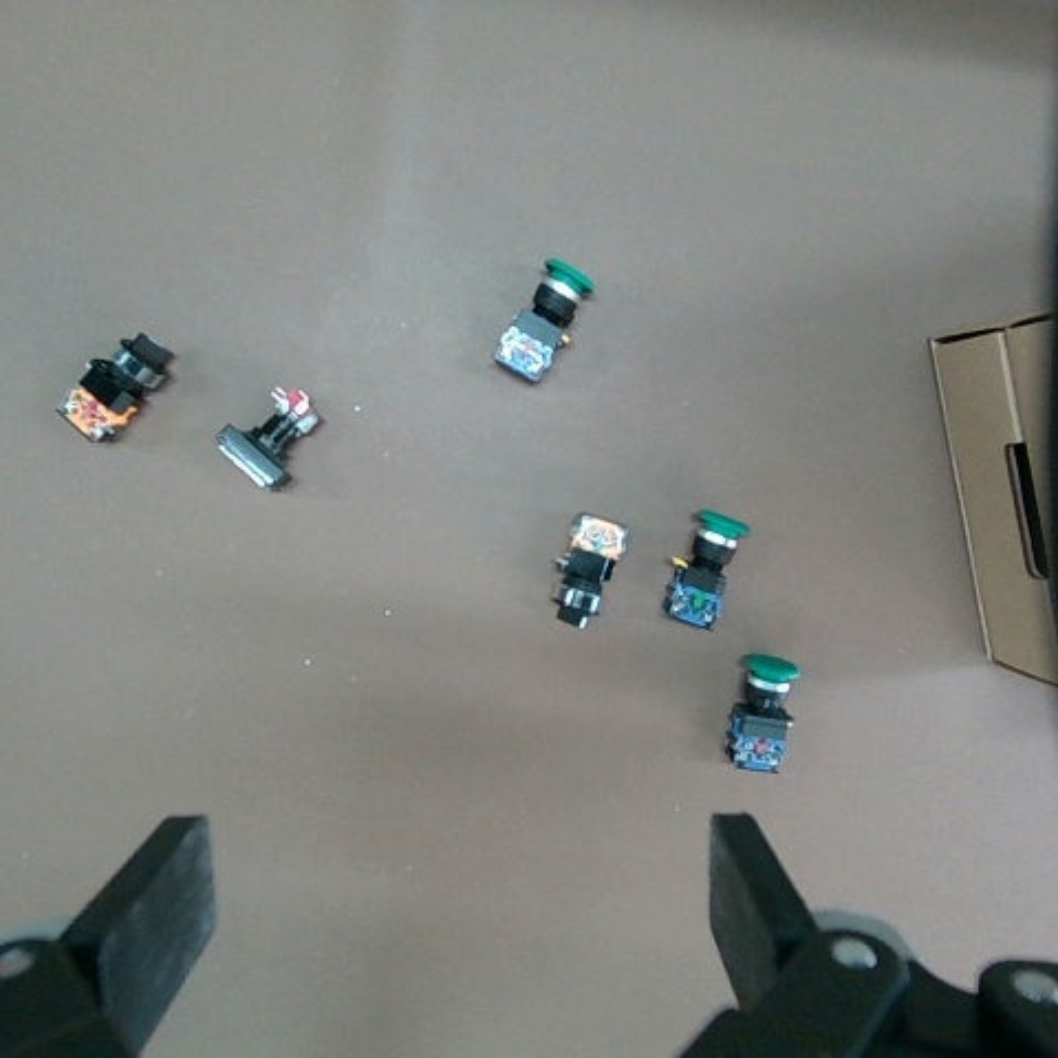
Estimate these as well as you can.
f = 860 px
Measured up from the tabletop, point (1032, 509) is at 0.08 metres.
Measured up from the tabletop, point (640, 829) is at 0.00 metres.
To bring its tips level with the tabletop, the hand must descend 0.45 metres.
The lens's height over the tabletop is 0.61 metres.
